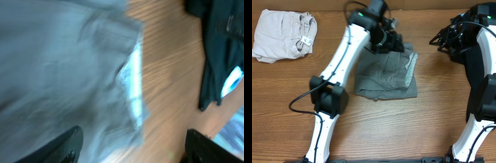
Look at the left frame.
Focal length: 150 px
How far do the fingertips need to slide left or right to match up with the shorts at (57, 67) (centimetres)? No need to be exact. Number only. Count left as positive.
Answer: 11
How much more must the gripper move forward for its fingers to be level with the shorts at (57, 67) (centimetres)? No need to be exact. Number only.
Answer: 13
